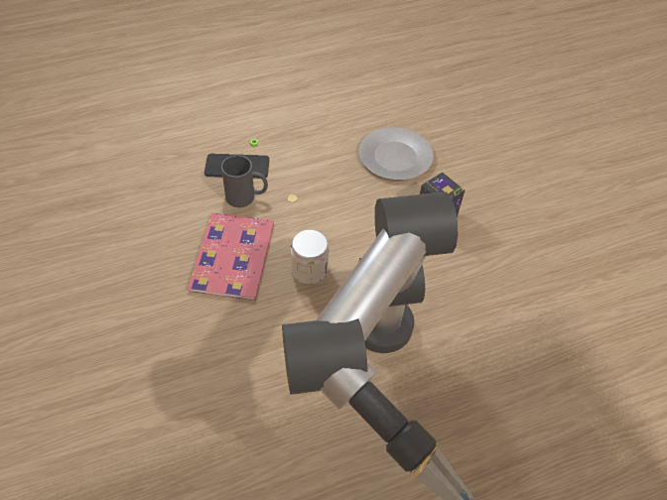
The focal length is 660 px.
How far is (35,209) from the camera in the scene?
5.093 feet

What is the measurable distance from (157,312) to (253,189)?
0.382 metres

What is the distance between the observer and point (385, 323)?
4.306 feet

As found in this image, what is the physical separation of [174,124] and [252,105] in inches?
8.72

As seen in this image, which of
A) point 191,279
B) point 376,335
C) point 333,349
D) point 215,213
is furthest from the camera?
point 215,213

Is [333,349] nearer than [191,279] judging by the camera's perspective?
Yes

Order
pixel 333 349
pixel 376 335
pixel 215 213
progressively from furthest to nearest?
pixel 215 213, pixel 376 335, pixel 333 349

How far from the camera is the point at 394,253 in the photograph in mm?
970

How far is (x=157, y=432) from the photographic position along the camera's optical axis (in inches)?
48.57

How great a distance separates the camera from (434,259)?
1.509 meters

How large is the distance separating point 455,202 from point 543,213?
25.7 centimetres

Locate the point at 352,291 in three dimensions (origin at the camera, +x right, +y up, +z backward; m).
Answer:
(0.028, -0.059, -0.940)

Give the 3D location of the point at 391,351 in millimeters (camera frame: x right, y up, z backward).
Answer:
(119, -209, -1351)

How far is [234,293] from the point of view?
1.415 metres

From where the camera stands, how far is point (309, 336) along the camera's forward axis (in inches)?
35.09

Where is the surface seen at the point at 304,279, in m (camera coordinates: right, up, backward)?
(-0.064, -0.064, -1.435)

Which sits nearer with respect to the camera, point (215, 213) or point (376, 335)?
point (376, 335)

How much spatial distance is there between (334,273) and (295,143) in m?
0.429

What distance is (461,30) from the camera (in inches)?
80.86

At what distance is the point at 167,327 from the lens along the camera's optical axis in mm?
1371

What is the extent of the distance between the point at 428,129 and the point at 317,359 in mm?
1047

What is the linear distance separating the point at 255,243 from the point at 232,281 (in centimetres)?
11.5
